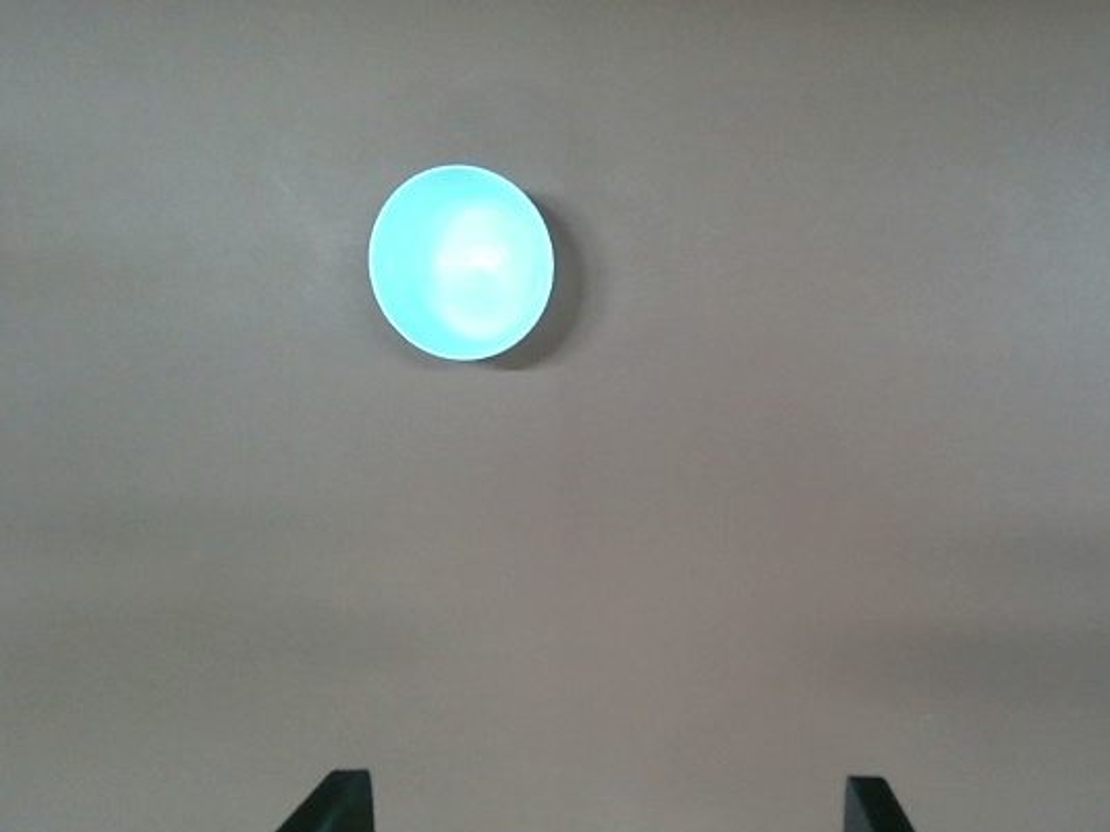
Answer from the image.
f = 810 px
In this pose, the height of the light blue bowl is 32mm.
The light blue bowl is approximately 119mm in width.
